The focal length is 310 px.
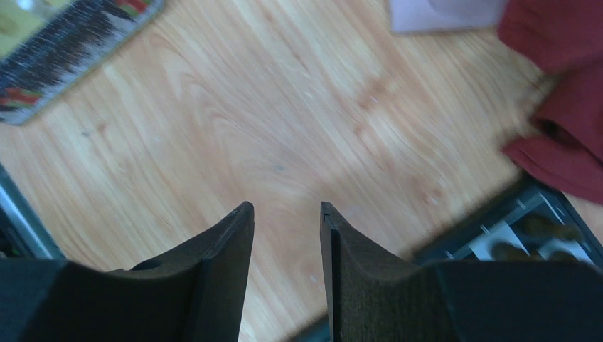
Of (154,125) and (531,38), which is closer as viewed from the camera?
(531,38)

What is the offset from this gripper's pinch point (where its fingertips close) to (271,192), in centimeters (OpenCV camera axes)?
(-1.5, -0.1, 9.4)

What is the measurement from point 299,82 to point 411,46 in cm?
9.1

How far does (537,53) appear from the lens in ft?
0.433

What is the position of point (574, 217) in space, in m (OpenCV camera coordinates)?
(0.199, 0.035, 0.218)

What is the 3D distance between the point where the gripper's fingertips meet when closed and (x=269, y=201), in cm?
9.6

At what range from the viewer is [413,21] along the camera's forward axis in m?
0.222

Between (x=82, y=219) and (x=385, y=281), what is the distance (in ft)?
0.925

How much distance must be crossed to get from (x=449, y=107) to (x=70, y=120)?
0.997ft

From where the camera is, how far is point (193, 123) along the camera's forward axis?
9.62 inches

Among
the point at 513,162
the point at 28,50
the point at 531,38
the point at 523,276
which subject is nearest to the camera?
the point at 523,276

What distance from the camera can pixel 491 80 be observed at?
23.5 cm

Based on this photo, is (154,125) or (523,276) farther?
(154,125)

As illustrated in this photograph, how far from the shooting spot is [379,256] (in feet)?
0.267

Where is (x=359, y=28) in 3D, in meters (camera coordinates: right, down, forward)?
(0.047, -0.110, 0.238)

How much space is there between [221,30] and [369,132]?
0.143 metres

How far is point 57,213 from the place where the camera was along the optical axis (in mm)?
250

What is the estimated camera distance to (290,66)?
24.0 cm

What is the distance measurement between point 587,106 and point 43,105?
40.0 centimetres

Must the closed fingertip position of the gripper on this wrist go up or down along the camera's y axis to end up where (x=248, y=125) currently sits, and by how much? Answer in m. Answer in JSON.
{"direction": "up", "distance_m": 0.054}

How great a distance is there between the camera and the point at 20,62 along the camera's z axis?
199mm

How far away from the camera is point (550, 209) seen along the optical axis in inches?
8.63

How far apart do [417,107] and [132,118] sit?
0.746 ft

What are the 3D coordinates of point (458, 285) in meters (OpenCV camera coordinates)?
(0.017, 0.012, 0.032)

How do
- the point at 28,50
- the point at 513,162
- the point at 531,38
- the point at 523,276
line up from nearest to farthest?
the point at 523,276
the point at 531,38
the point at 28,50
the point at 513,162

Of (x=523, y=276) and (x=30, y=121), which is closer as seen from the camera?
(x=523, y=276)

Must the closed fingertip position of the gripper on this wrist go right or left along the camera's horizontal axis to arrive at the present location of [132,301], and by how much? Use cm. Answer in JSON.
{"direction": "left", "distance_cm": 2.0}
